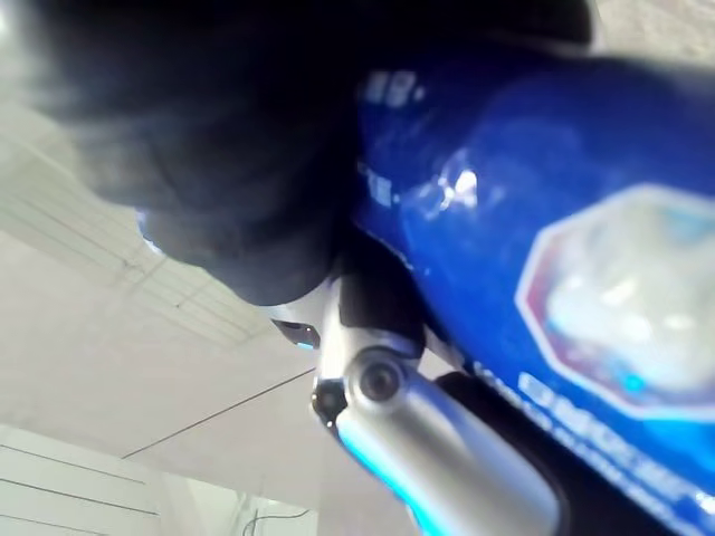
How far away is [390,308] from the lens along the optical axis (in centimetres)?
7.5

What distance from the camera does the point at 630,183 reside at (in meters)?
0.04

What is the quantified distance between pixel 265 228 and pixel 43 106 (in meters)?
0.04

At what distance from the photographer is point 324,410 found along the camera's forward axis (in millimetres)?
76

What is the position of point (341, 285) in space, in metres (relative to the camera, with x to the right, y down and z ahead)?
(-0.002, 0.001, 0.083)

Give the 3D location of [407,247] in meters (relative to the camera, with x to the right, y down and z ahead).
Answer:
(0.012, -0.007, 0.068)

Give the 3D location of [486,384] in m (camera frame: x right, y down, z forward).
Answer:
(0.027, 0.020, 0.066)

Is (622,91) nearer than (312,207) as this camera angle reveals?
Yes

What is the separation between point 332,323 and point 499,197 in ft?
0.15

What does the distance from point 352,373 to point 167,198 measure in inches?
2.02

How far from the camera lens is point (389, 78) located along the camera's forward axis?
0.200 ft

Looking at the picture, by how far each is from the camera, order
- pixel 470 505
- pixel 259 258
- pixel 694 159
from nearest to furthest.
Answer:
pixel 694 159 → pixel 470 505 → pixel 259 258

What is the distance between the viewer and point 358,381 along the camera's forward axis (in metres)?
0.07

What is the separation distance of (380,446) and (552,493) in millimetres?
30

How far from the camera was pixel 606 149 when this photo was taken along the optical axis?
4.0 centimetres

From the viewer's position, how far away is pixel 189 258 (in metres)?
0.08

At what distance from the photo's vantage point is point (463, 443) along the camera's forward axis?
0.06m

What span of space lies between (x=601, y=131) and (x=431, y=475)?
2.32 inches

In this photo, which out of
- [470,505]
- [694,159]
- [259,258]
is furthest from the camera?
[259,258]

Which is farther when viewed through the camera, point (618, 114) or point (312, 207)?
point (312, 207)

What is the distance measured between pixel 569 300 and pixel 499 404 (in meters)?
0.03

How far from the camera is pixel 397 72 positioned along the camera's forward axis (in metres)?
0.06
